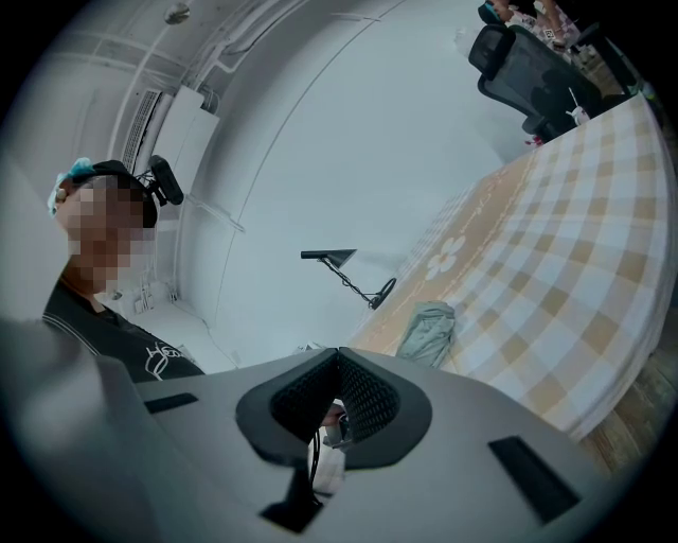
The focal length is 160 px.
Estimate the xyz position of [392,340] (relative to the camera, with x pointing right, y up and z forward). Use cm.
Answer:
(15.8, -21.0, 43.1)

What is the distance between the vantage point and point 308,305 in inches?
53.50

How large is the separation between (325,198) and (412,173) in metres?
0.621

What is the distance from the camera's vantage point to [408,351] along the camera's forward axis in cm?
23.9

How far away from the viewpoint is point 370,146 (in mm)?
932

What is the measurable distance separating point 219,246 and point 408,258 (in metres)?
1.829

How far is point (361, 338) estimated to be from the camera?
0.702m

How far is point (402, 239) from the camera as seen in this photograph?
101.6cm

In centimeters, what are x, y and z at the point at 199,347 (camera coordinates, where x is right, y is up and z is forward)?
(-197.2, -111.8, 172.6)

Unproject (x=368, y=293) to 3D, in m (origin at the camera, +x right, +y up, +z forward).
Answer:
(0.224, -0.182, 1.176)

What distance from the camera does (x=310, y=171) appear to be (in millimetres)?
1089

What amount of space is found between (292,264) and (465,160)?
1.485m

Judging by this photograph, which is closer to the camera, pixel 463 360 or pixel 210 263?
pixel 463 360

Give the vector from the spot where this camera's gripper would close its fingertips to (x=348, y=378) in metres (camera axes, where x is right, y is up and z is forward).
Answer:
(0.013, -0.013, -0.020)

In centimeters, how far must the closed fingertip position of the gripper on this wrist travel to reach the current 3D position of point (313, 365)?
2.8

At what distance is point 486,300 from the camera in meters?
0.207

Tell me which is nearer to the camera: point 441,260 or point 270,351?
point 441,260

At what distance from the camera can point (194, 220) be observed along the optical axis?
1556 millimetres

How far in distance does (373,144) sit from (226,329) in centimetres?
257.6

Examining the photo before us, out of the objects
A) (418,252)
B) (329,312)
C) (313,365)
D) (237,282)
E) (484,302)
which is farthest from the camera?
(237,282)

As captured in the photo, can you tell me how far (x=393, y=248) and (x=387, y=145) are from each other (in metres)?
0.707

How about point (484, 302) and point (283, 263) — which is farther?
point (283, 263)

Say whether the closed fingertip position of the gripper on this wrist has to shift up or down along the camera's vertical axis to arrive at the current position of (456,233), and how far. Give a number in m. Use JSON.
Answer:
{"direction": "up", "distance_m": 0.174}

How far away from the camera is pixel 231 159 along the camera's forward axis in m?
1.247

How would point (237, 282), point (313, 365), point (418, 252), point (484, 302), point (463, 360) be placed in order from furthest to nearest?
point (237, 282), point (418, 252), point (484, 302), point (463, 360), point (313, 365)

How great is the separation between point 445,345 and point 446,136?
49.56 inches

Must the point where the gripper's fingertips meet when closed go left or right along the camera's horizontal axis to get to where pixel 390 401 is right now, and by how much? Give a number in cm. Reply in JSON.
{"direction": "right", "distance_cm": 3.0}
